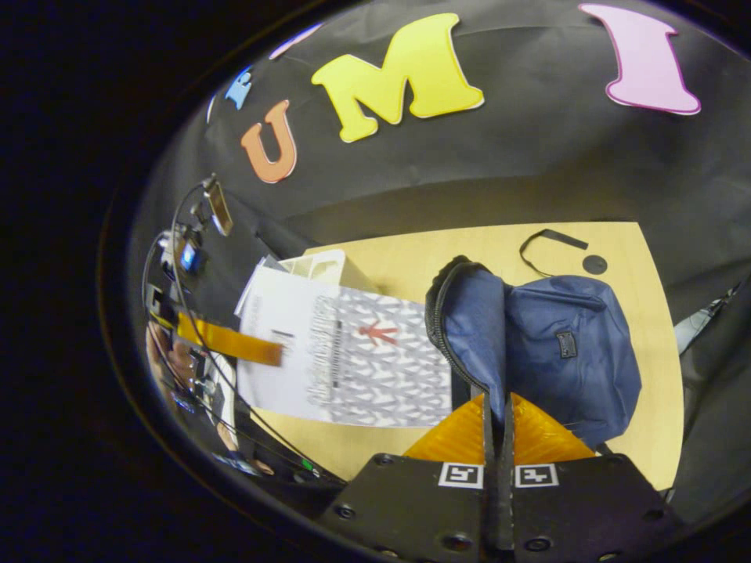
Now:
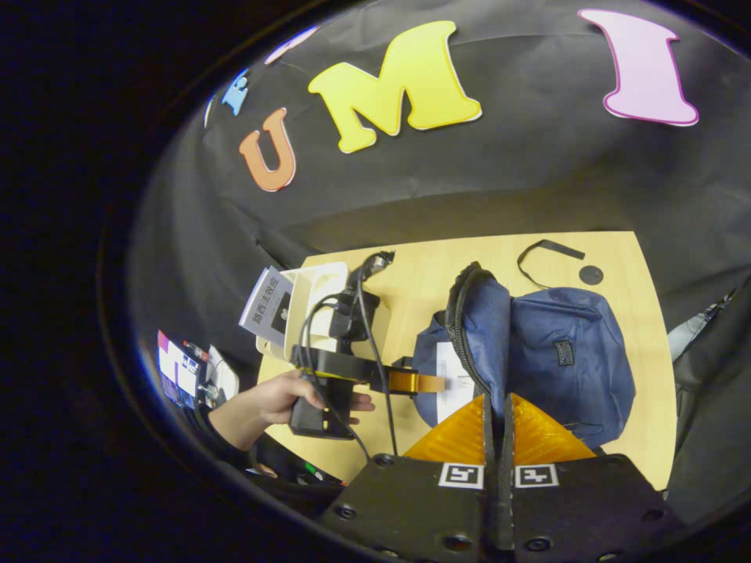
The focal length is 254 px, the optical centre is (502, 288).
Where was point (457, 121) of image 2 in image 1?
[459, 109]
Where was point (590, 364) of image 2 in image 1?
[594, 356]
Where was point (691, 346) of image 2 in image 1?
[694, 342]
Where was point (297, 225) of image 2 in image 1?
[297, 217]
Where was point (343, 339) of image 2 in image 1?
moved
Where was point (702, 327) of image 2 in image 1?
[706, 323]
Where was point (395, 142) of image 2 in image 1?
[396, 130]
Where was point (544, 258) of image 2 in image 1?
[547, 247]
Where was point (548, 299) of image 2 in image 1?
[550, 288]
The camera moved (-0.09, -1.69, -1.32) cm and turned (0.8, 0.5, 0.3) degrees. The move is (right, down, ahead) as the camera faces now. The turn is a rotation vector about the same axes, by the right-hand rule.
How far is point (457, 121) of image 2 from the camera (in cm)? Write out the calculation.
Match in image 1: (459, 109)
Lens distortion: too large to triangulate
Depth ≈ 35.8 cm
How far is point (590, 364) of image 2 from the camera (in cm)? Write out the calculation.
Match in image 1: (594, 356)
Lens distortion: too large to triangulate
Depth ≈ 38.9 cm
